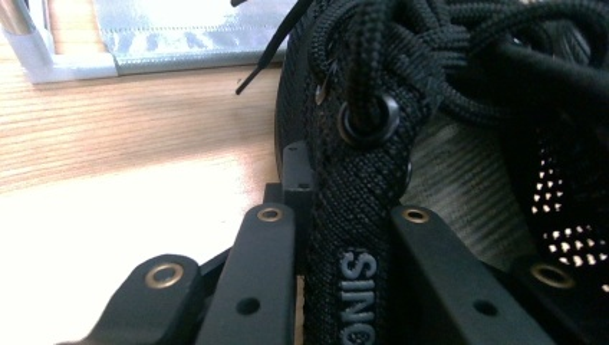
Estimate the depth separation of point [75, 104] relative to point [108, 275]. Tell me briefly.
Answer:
Estimated 27 mm.
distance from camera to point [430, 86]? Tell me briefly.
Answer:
74 mm from the camera.
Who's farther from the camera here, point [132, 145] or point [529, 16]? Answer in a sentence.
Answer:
Point [132, 145], it's more distant.
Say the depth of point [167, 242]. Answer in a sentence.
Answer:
It's roughly 128 mm from the lens.
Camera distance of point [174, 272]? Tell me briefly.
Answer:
Approximately 63 mm.
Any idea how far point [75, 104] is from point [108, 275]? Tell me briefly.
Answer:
About 82 mm, straight-line.
